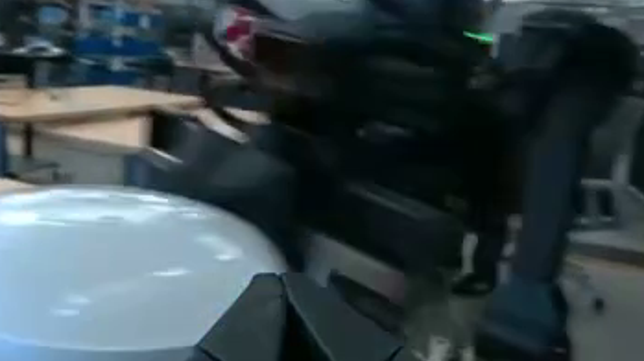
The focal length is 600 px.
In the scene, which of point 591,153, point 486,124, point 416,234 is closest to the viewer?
point 416,234

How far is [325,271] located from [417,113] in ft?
0.300

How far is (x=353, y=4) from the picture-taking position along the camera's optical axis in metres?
0.280

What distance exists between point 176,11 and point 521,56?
5062 millimetres

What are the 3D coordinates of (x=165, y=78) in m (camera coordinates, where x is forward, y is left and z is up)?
(4.974, 1.337, 0.871)

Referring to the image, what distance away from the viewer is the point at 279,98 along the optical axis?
10.41 inches

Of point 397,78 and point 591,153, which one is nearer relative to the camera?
point 397,78

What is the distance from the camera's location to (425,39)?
0.899 feet

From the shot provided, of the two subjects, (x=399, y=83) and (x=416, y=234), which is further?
(x=399, y=83)

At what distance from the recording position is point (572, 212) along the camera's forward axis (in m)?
0.573

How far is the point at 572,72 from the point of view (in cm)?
51.8

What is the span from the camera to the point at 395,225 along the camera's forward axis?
0.208 meters

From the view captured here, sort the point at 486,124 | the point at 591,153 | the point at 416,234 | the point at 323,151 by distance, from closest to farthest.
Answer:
the point at 416,234, the point at 323,151, the point at 486,124, the point at 591,153

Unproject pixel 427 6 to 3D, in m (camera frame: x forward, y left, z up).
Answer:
(0.282, -0.046, 0.079)

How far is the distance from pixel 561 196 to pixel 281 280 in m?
0.511

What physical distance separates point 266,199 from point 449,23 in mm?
125

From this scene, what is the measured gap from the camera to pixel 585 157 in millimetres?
557

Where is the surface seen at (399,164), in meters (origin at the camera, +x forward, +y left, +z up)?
(0.276, -0.033, 0.007)

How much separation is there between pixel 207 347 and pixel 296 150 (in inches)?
7.08

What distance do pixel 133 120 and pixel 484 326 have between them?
8.059 ft

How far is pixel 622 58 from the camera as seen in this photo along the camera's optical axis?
0.518m

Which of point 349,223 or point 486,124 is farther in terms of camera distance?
point 486,124

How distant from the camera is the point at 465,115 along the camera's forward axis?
0.944 feet
